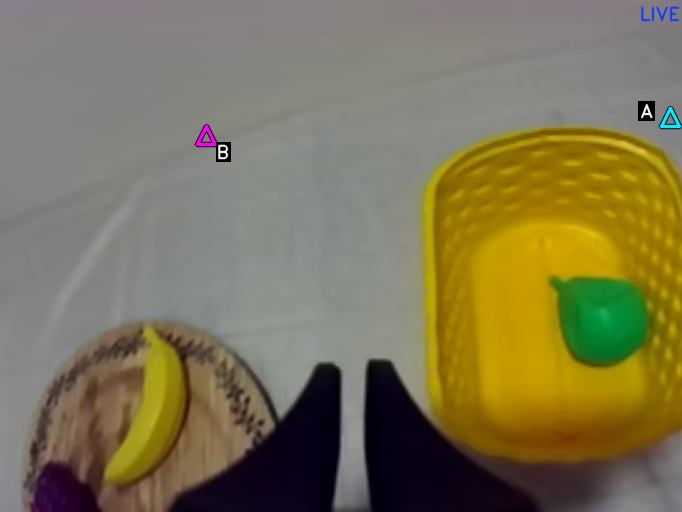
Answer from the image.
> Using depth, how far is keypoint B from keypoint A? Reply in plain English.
Just about 50.1 cm.
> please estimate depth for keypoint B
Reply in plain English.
58.4 cm from the camera.
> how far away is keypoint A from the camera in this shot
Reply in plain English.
Its depth is about 43.7 cm.
